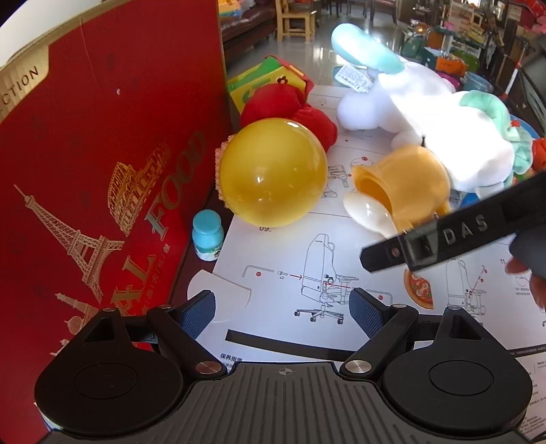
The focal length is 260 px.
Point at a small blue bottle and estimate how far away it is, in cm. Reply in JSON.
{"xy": [207, 233], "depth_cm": 21.8}
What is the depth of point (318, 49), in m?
1.946
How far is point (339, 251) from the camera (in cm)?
22.5
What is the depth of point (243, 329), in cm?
18.8
